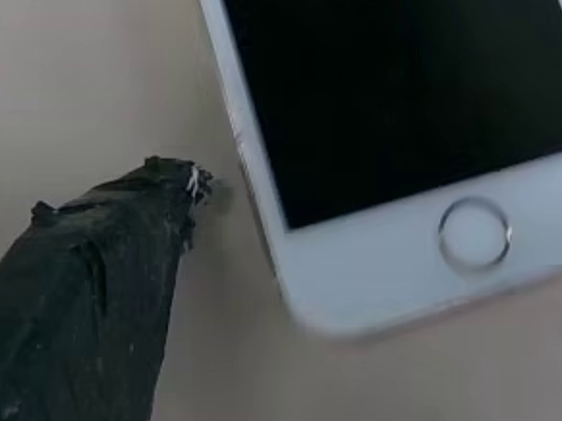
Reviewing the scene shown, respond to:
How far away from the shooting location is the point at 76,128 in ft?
0.376

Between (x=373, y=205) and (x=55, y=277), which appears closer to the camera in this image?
(x=55, y=277)

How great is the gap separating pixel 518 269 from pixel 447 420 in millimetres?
23

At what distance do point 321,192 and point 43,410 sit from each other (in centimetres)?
5.1

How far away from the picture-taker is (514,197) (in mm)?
107

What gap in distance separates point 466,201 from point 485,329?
18 millimetres

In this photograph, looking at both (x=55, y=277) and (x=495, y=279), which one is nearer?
(x=55, y=277)

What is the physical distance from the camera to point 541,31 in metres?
0.110

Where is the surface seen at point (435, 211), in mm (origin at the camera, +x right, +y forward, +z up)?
(22, 106, 0)

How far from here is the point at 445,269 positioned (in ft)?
0.345

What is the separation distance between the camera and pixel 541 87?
0.109 meters

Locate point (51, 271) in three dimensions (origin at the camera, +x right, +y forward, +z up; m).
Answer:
(-0.020, 0.071, -0.005)

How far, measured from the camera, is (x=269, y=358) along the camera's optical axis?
4.22 inches

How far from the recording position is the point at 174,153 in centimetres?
11.3

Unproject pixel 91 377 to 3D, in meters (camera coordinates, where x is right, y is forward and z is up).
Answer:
(-0.017, 0.073, -0.015)

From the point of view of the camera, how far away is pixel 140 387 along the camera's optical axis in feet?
0.279

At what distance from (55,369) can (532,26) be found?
0.082m

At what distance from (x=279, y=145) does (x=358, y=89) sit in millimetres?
14

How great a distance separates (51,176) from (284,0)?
0.138 ft

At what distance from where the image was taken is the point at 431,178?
0.347 ft
